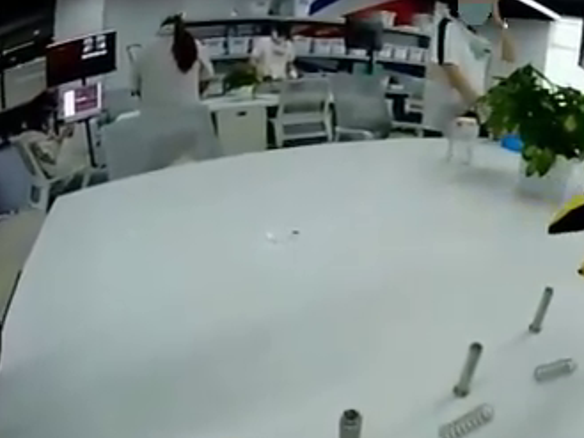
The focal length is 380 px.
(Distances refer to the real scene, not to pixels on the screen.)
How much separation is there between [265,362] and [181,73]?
2.33 metres

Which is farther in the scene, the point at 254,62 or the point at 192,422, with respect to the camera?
the point at 254,62

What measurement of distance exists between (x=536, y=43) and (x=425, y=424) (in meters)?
6.59

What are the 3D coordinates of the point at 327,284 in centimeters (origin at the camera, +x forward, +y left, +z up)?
(48.0, -4.5, -8.5)

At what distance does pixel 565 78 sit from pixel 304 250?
234.01 inches

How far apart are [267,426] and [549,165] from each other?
0.84 m

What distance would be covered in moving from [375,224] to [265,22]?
218.12 inches

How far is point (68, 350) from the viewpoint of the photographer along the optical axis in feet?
1.25

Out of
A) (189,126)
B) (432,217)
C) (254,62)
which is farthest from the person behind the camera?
(254,62)

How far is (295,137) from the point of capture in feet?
10.30

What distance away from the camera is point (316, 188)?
83.9cm

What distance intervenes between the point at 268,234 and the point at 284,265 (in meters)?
0.11

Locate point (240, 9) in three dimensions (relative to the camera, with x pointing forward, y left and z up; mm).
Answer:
(5153, 950, 3233)

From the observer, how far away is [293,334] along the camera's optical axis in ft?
1.29

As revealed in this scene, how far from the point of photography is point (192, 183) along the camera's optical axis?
92.8 centimetres

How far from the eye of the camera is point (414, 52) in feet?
18.85

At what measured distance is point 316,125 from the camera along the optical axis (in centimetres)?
314.2

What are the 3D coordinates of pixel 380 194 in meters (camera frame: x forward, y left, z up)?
(0.800, -0.190, 0.056)

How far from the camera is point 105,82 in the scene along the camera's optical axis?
308.1 cm

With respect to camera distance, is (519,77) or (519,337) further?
(519,77)

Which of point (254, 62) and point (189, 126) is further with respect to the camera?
point (254, 62)

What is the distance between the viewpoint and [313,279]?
493mm

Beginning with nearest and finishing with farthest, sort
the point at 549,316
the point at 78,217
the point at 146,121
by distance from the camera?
the point at 549,316 < the point at 78,217 < the point at 146,121
